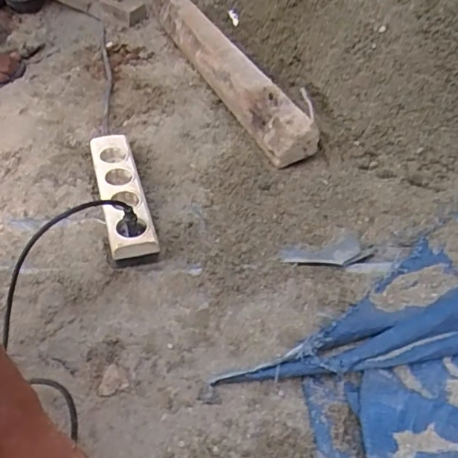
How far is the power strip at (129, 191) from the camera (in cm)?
72.0
